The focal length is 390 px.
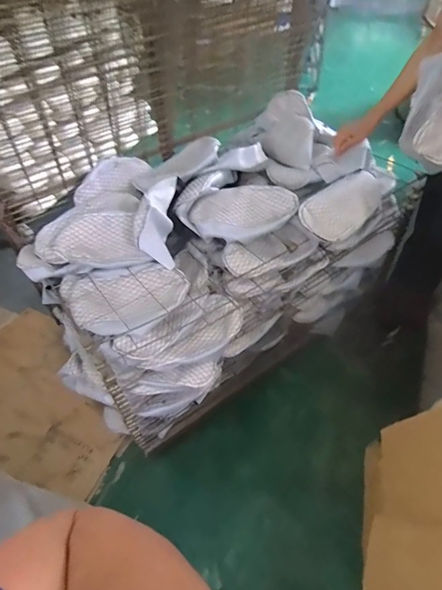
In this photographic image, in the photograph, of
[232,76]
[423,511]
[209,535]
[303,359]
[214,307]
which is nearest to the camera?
[423,511]

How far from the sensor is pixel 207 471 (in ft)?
4.141

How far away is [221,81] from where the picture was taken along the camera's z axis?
129.0 centimetres

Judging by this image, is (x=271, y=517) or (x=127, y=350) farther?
(x=271, y=517)

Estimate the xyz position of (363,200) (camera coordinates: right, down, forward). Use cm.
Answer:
(40.7, -26.9, 110.2)

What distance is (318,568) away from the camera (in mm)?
1089

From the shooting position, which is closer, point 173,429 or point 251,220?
point 251,220

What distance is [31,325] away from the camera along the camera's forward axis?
1661mm

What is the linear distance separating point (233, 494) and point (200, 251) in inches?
30.67

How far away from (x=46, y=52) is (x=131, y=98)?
0.872 ft

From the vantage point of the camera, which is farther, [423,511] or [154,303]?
[154,303]

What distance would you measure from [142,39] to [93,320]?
2.537 feet

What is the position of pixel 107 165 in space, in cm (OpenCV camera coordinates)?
(-35.4, -40.2, 120.0)

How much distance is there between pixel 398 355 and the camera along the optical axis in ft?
4.646

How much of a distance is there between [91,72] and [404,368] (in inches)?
54.11

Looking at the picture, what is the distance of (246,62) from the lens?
1302 millimetres

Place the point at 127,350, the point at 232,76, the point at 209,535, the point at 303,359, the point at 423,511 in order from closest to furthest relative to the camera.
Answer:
the point at 423,511, the point at 127,350, the point at 209,535, the point at 232,76, the point at 303,359

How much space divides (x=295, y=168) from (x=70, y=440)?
1.200 meters

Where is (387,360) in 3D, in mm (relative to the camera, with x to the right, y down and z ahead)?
(615, 241, 1422)

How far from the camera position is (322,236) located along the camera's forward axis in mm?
1042

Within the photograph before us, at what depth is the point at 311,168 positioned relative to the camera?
4.060 feet

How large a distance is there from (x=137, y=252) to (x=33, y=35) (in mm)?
550

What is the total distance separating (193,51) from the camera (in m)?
1.124
